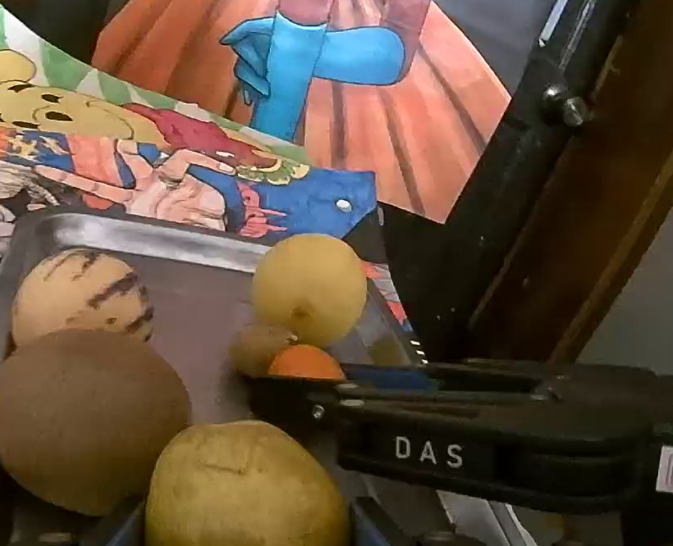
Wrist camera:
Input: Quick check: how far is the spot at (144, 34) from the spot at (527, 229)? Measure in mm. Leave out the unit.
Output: 678
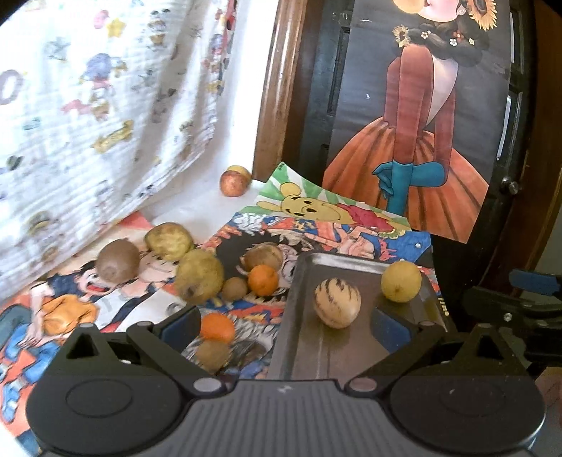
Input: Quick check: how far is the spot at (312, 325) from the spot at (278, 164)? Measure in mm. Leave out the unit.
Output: 493
